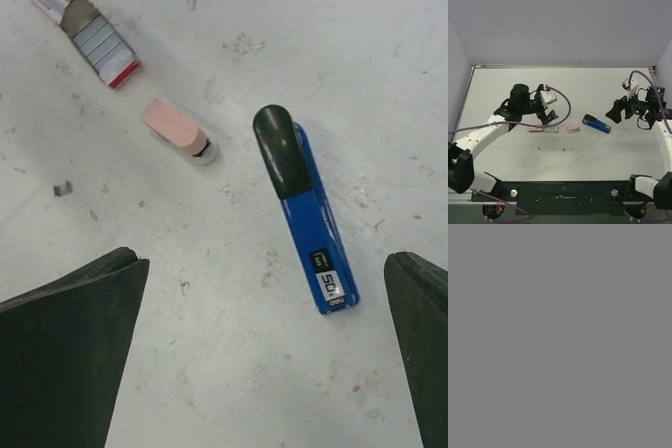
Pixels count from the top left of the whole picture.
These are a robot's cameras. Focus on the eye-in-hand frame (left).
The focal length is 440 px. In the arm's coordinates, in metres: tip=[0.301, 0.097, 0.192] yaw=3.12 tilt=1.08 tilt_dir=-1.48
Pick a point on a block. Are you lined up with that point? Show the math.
Block: pixel (174, 128)
Spot straight below the gripper: (310, 275)
Offset right in the image ≈ -0.105 m
Offset up in the image ≈ 0.114 m
Image right, in the arm's axes = (cos(yaw), sin(yaw)) = (cos(3.12), sin(3.12)) = (-1.000, 0.022)
Image up, in the arm's axes = (-sin(yaw), cos(yaw)) = (-0.022, -1.000)
Move = offset right × image right + offset up × image up = -0.105 × (-1.000, 0.022) + 0.114 × (-0.022, -1.000) = (0.102, -0.116) m
Goal = tip + move = (0.301, 0.097) + (0.102, -0.116) = (0.403, -0.019) m
Length of the move = √(0.102² + (-0.116)²) = 0.154 m
Lined up (within 0.02 m)? 0.154 ≥ 0.02, so no
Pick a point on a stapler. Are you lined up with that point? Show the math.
Stapler: pixel (306, 205)
Spot straight below the gripper: (310, 275)
Offset right in the image ≈ -0.001 m
Offset up in the image ≈ 0.046 m
Image right, in the arm's axes = (cos(yaw), sin(yaw)) = (cos(3.12), sin(3.12)) = (-1.000, 0.022)
Image up, in the arm's axes = (-sin(yaw), cos(yaw)) = (-0.022, -1.000)
Move = offset right × image right + offset up × image up = -0.001 × (-1.000, 0.022) + 0.046 × (-0.022, -1.000) = (0.000, -0.046) m
Goal = tip + move = (0.301, 0.097) + (0.000, -0.046) = (0.301, 0.051) m
Length of the move = √(0.000² + (-0.046)²) = 0.046 m
Lined up (within 0.02 m)? 0.046 ≥ 0.02, so no
